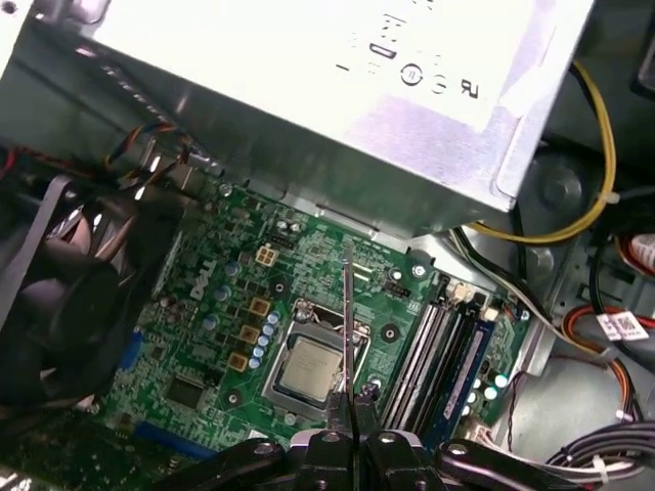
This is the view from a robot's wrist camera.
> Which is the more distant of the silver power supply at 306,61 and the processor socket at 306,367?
the processor socket
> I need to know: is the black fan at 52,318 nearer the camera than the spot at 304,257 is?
yes
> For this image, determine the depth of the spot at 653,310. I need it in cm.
26.2 cm
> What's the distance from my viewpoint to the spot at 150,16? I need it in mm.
116 mm
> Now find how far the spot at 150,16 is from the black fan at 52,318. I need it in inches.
4.1 in
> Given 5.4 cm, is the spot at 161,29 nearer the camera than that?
no
